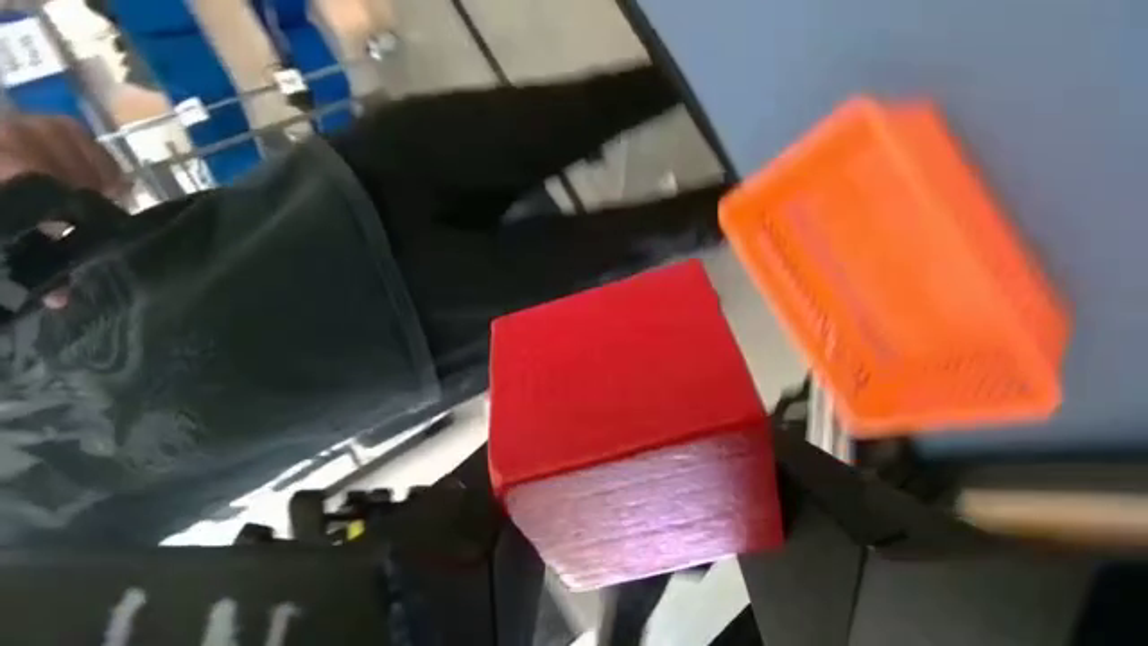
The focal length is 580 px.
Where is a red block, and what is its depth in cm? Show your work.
Location: (632, 438)
Edges: (490, 464), (758, 397)
Size in pixels = √((758 − 490)² + (464 − 397)²) = 276 px
Physical size ≈ 3.0 cm
Depth = focal length × physical size ÷ size in pixels = 580 × 3.0 ÷ 276 = 6.3 cm
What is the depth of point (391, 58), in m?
2.925
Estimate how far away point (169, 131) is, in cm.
258.2
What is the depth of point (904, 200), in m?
0.293
